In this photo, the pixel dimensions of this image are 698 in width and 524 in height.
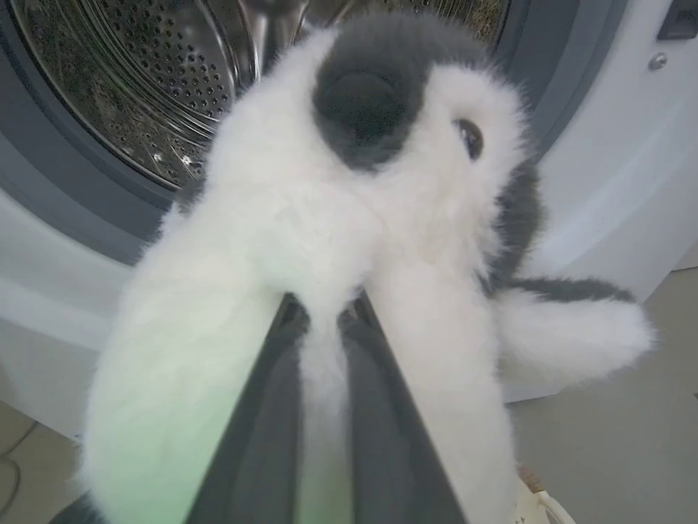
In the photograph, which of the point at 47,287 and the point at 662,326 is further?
the point at 662,326

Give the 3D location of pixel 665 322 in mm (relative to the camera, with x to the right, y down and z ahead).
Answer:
(527, 100, 600)

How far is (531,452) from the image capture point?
0.477m

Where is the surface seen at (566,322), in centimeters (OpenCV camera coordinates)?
(7.7, 2.2, 13.0)

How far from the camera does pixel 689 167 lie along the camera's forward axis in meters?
0.214

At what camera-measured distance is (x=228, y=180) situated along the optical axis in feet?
0.318

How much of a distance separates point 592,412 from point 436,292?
0.559m

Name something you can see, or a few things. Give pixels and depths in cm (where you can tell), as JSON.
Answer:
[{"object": "grey gasket", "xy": [16, 159], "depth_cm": 17.3}, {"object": "drum", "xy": [147, 88]}]

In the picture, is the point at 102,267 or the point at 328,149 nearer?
the point at 328,149

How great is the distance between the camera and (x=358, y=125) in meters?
0.096

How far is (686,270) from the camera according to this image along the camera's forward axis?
0.657 m

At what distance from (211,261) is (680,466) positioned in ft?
2.111

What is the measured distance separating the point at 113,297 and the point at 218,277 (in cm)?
22.5

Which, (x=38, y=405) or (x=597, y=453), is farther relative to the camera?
(x=597, y=453)

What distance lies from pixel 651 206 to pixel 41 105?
1.279 ft

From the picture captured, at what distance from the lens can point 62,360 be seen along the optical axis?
27.2 centimetres

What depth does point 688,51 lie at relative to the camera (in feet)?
0.589

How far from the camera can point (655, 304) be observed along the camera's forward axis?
0.626 m
